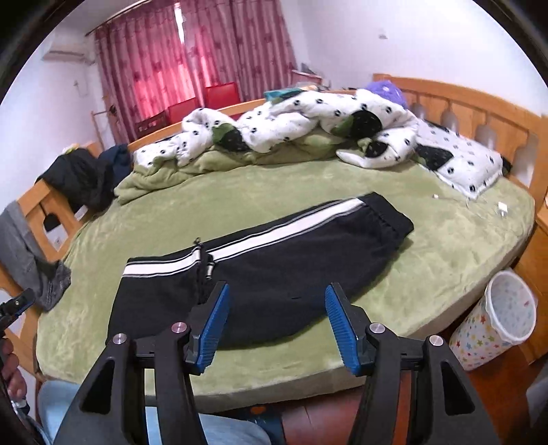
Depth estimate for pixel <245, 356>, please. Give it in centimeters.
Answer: 28.3
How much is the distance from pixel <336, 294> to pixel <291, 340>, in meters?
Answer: 0.234
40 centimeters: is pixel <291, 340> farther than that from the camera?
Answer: no
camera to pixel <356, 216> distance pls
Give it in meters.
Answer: 0.423
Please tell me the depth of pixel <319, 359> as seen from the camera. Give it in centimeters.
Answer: 26.8
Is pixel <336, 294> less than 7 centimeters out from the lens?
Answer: no
